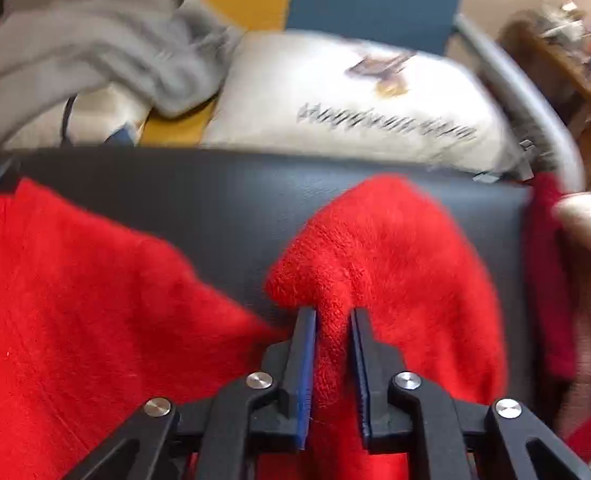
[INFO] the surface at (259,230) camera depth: 203 mm
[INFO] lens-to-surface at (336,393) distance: 108 mm
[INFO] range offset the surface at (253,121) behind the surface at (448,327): 295 mm
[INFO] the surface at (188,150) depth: 228 mm
